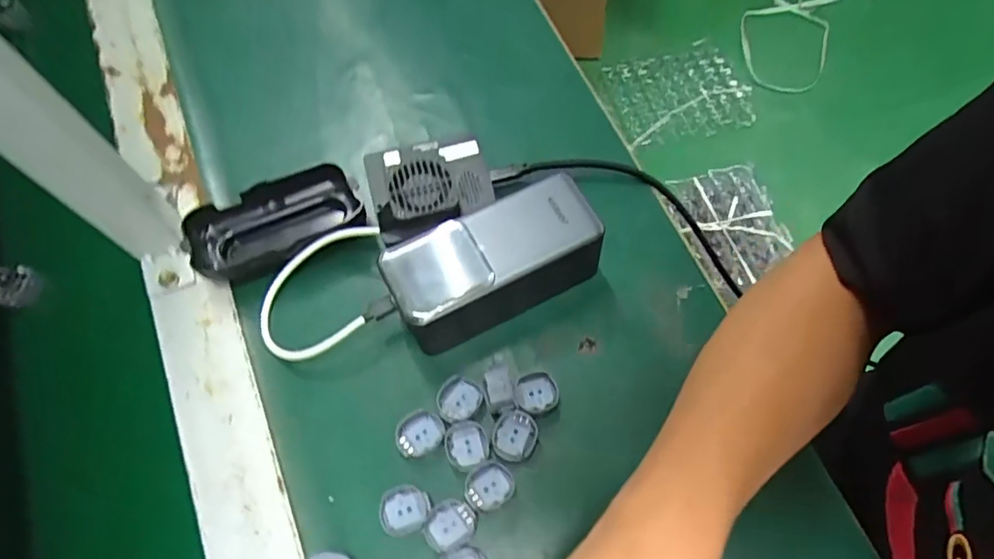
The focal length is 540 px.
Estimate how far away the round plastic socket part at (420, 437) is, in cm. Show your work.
Endpoints: (395, 434), (444, 434)
Real size ≈ 3.0 cm
Apparent size = 444 − 395 = 49 px
Distance = focal length × real size / apparent size = 540 × 3.0 / 49 = 33.1 cm
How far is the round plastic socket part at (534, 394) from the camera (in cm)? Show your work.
Endpoints: (514, 394), (559, 394)
Real size ≈ 2.7 cm
Apparent size = 559 − 514 = 45 px
Distance = focal length × real size / apparent size = 540 × 2.7 / 45 = 32.4 cm
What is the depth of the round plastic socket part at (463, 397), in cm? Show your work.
Endpoints: (457, 375), (457, 422)
Real size ≈ 2.8 cm
Apparent size = 422 − 375 = 47 px
Distance = focal length × real size / apparent size = 540 × 2.8 / 47 = 32.2 cm
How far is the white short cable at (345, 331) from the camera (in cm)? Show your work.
Endpoints: (261, 305), (379, 235)
Real size ≈ 8.6 cm
Apparent size = √((379 − 261)² + (305 − 235)²) = 137 px
Distance = focal length × real size / apparent size = 540 × 8.6 / 137 = 33.9 cm
